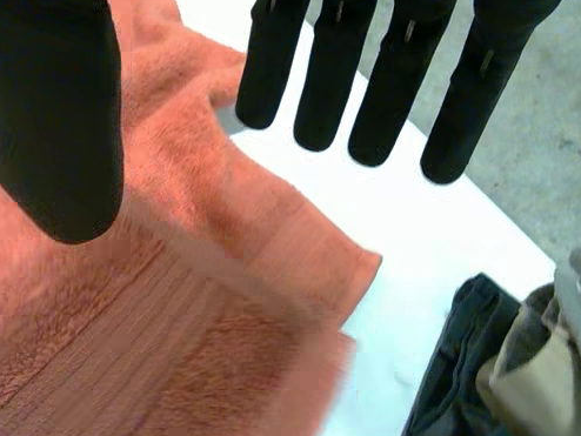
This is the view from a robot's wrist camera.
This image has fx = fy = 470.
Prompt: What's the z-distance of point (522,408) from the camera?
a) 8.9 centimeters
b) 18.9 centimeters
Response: b

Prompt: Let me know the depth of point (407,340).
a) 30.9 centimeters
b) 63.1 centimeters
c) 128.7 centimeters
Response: a

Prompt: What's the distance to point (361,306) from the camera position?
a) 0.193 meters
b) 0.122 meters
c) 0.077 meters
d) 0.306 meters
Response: d

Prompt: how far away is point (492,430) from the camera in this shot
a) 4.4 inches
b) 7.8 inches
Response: b

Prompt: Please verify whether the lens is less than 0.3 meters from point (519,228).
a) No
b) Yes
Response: a

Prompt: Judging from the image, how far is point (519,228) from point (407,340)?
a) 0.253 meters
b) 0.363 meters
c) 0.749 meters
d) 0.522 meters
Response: b

